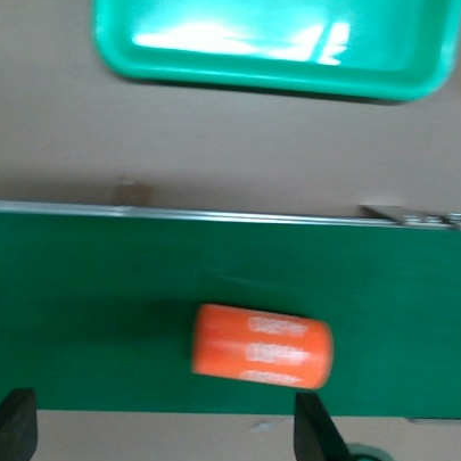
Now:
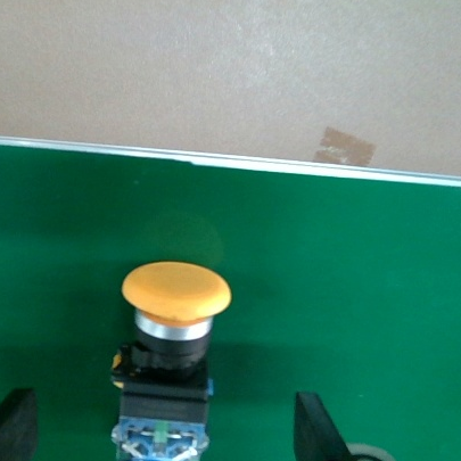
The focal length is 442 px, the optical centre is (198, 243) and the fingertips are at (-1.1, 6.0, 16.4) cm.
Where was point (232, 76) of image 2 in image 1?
[38, 140]
